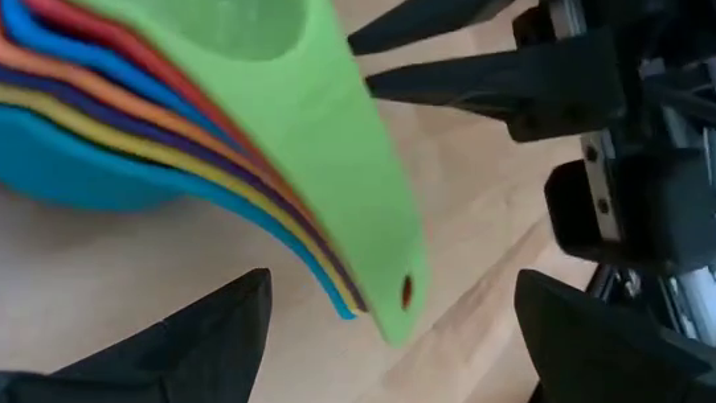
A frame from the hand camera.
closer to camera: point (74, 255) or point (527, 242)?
Point (74, 255).
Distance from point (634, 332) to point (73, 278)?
Approx. 0.137 m.
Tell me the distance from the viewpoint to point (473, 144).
Approx. 0.317 m.
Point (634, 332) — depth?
Approx. 0.071 m.
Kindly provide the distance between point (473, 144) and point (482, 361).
Approx. 0.151 m.
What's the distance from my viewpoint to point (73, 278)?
Approx. 0.121 m.
